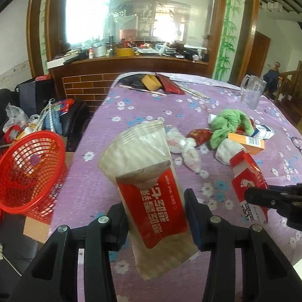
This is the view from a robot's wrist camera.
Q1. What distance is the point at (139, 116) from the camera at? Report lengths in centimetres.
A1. 38.9 centimeters.

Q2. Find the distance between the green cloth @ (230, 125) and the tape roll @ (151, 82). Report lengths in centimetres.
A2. 32.3 centimeters.

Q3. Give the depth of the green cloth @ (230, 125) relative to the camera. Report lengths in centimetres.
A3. 31.1 centimeters.

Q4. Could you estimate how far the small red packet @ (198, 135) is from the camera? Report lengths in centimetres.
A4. 29.3 centimeters.

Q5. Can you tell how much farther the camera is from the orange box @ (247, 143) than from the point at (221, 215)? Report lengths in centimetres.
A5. 7.4 centimeters.

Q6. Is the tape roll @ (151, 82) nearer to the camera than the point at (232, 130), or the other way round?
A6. The point at (232, 130).

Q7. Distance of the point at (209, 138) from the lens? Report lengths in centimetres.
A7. 30.7 centimeters.

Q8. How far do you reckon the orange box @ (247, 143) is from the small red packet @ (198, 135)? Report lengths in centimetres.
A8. 11.8 centimeters.

